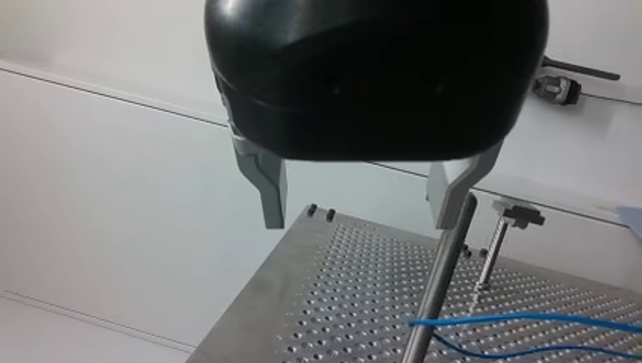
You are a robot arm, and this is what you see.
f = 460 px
What distance separates point <338, 236> from the camera in feet? Digits only. -> 2.0
Point <156, 108> is how far from the camera in feet? Digits only. -> 4.0
What's the depth to the upright post @ <441, 279> in feet? Digits only. -> 0.8
I wonder if point <620, 266> is further away from the camera than the bench @ <333, 301>. Answer yes or no. -> Yes.
What is the Euclidean distance between point <620, 266> and the upright post @ <441, 279> in feet? Digits only. -> 3.6
How far away does point <87, 109> sit from the point where this was shot in feet? Digits only. -> 4.0
Let me know the depth of point <64, 47>. (in feet) Digits only. -> 4.7
Taking depth into account, what's the distance between the bench @ <333, 301> and point <79, 325> in feet? Digits only. -> 4.0
